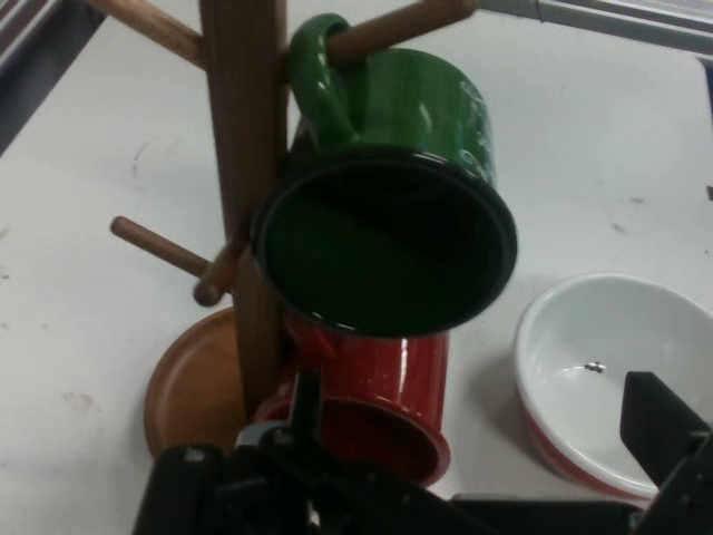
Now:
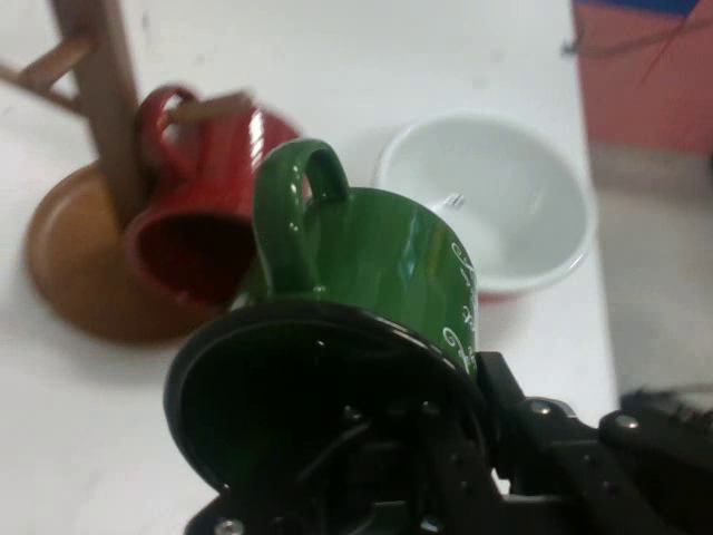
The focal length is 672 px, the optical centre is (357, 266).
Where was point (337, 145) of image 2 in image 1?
hidden
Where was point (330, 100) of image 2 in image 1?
hidden
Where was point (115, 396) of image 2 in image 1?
out of view
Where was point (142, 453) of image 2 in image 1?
out of view
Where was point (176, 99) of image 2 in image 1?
hidden
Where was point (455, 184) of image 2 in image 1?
[597, 347]
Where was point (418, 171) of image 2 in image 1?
[557, 333]
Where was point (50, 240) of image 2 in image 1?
[174, 393]
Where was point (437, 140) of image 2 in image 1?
[580, 303]
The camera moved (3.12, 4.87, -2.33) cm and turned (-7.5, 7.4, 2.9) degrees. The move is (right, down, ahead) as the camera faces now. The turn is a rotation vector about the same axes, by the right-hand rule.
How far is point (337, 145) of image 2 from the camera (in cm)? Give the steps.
Match in image 1: hidden, so can't triangulate
Estimated depth ≈ 54.1 cm
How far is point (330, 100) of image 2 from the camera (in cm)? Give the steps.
Match in image 1: hidden, so can't triangulate
Estimated depth ≈ 56.3 cm
